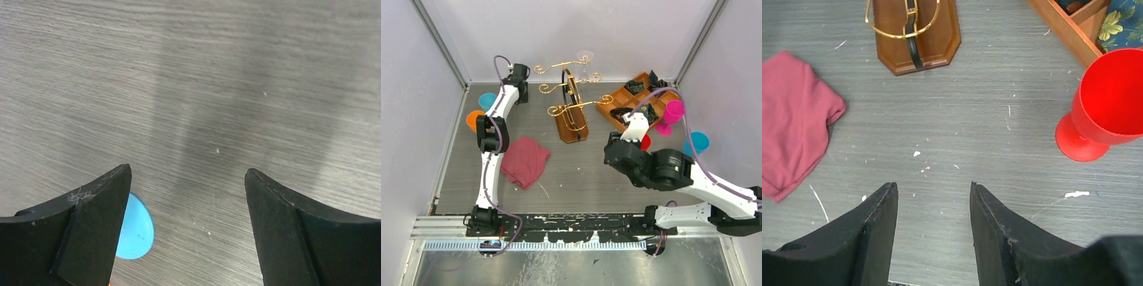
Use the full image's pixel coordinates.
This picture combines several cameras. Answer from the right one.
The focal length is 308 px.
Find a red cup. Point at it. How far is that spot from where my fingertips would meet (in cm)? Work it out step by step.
Where the fingertips would meet: pixel (932, 190), depth ≈ 14.9 cm
Red cup: pixel (1125, 95), depth ≈ 33.1 cm
Ahead = object depth − fingertip depth = 33.1 − 14.9 = 18.2 cm
Right of the fingertips ≈ 20.7 cm
Down from the fingertips ≈ -8.1 cm
Straight-line distance = √(ahead² + right² + down²) = √(18.2² + 20.7² + (-8.1)²) = 28.7 cm
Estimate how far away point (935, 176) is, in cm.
45.8
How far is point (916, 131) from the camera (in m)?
0.48
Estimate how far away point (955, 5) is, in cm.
50.2
